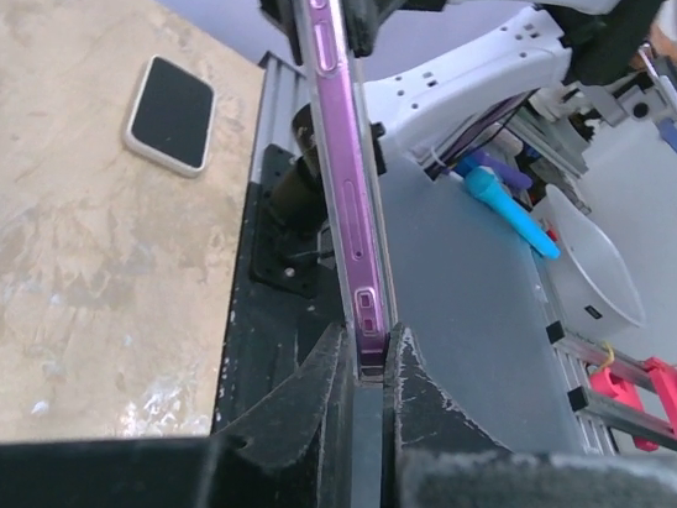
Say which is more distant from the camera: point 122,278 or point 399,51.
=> point 399,51
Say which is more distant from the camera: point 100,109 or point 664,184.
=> point 664,184
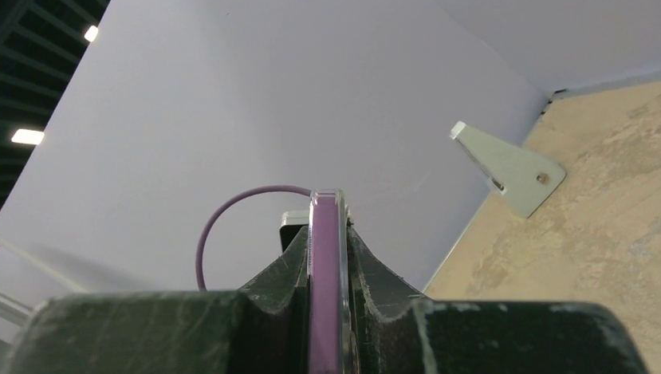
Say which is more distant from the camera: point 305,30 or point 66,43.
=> point 66,43
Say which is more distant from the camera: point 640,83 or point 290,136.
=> point 290,136
